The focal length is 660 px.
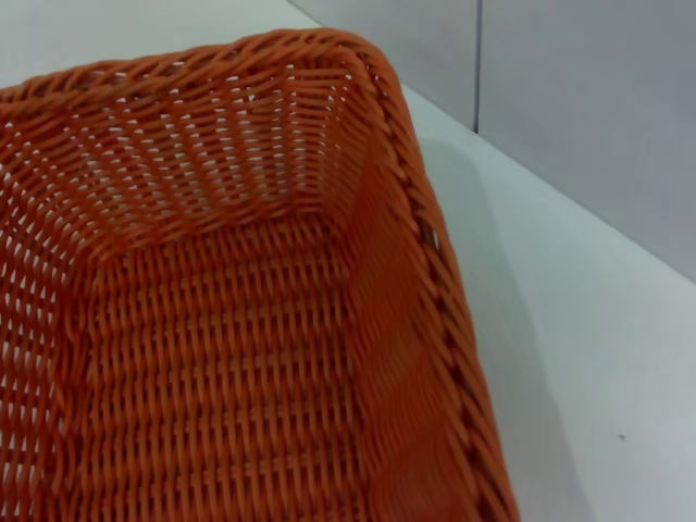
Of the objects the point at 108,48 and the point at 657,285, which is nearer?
the point at 657,285

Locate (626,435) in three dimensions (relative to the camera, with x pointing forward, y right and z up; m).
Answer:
(0.291, 0.119, -0.076)

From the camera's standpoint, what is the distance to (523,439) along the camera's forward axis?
11.67 inches

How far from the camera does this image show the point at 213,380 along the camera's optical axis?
1.036 feet

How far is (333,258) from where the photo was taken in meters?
0.342

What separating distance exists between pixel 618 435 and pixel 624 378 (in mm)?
27

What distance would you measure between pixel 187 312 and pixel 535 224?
188mm

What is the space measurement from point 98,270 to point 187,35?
19.4 cm

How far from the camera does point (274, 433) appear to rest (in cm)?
29.9

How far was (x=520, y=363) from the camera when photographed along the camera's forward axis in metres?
0.314

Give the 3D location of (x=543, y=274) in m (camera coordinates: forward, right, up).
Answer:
(0.336, 0.095, -0.006)

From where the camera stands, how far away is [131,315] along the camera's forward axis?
1.123 feet

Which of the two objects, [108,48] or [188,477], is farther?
[108,48]

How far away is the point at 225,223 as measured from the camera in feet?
1.175

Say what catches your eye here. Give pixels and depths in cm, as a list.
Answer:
- basket [240,327]: 33.0 cm

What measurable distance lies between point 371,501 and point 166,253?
0.561ft

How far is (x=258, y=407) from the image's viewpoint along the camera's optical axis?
30.5cm
